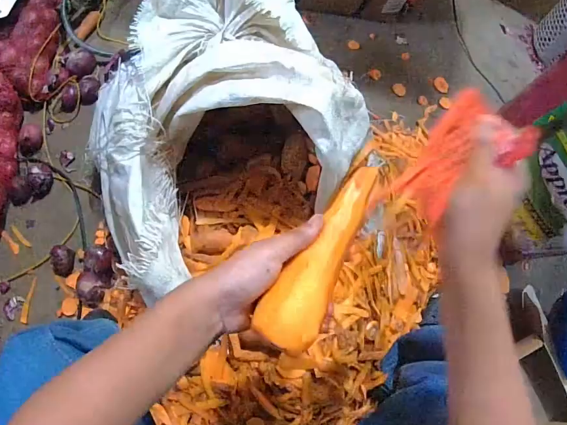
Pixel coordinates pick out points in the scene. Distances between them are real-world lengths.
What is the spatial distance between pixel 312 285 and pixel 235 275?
58mm

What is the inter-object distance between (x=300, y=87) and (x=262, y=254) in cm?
28.8

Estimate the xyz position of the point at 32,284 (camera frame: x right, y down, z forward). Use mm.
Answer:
(-553, 139, 754)

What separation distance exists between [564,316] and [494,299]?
92.0 centimetres

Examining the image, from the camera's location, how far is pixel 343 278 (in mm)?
630

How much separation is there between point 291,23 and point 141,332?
1.631 ft

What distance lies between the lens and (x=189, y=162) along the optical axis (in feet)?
2.50

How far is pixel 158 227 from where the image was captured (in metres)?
0.59

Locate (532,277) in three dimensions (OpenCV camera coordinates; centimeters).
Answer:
(68.0, 15.2, 93.9)

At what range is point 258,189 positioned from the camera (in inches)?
28.16

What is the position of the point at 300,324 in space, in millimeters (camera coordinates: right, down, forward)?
(13, 81, 285)

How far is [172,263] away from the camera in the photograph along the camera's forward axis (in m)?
0.59

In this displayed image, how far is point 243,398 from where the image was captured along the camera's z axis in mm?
560

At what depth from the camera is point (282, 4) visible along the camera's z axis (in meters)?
0.57

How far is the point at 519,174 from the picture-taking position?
25.4 cm

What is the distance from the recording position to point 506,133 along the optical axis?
0.27 m
